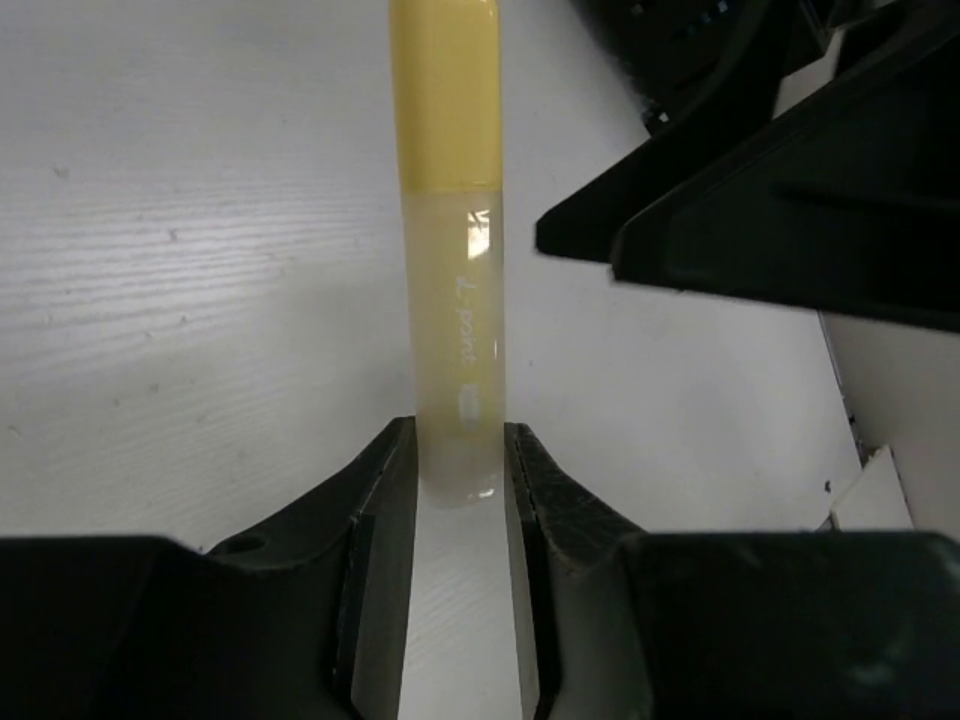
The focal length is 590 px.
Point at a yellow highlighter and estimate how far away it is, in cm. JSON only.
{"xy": [444, 38], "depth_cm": 11.5}
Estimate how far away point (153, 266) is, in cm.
22.5
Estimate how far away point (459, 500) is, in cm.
15.1
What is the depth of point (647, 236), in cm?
11.8
